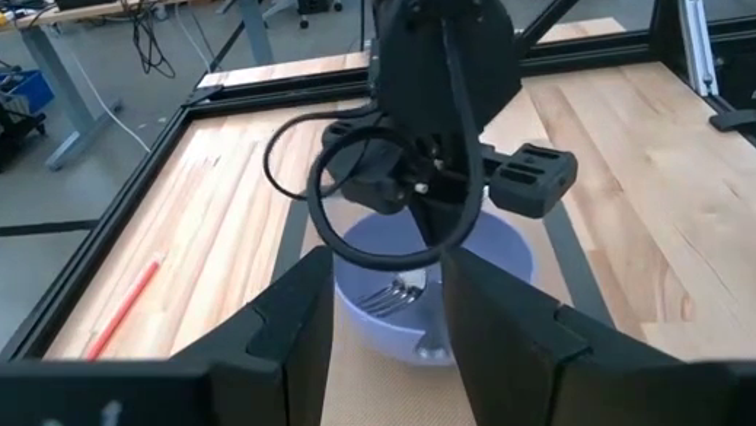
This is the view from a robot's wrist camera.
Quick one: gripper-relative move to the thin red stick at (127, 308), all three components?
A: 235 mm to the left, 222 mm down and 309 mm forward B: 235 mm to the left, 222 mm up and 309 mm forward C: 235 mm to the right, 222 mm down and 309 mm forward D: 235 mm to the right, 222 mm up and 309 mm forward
A: 235 mm to the left, 222 mm down and 309 mm forward

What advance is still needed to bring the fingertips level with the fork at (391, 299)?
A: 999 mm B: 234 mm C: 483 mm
B: 234 mm

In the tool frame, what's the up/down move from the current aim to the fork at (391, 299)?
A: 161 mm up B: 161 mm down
B: 161 mm down

